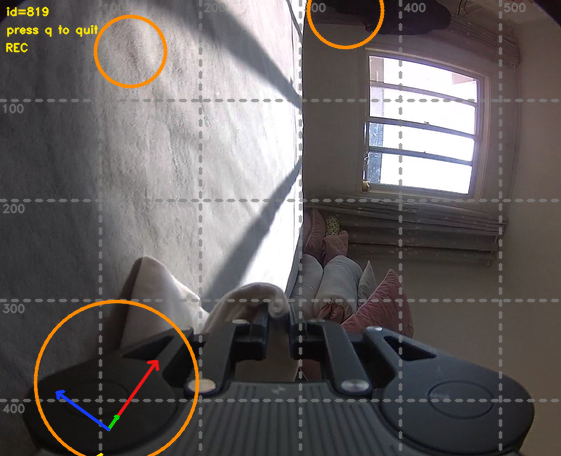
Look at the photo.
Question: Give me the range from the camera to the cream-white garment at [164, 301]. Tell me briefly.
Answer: Its depth is about 0.4 feet.

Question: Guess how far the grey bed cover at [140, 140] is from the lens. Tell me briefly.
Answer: Estimated at 0.4 feet.

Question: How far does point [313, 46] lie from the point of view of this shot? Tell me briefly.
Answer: The depth is 5.7 feet.

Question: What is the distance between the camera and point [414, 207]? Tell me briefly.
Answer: Point [414, 207] sits about 7.0 feet away.

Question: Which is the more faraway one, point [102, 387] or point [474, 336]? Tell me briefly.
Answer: Point [474, 336] sits farther back.

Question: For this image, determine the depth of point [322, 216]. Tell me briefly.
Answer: Estimated at 7.4 feet.

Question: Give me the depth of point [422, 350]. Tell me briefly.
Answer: 0.2 feet or so.

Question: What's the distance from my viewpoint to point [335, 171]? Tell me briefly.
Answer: It's 7.4 feet away.

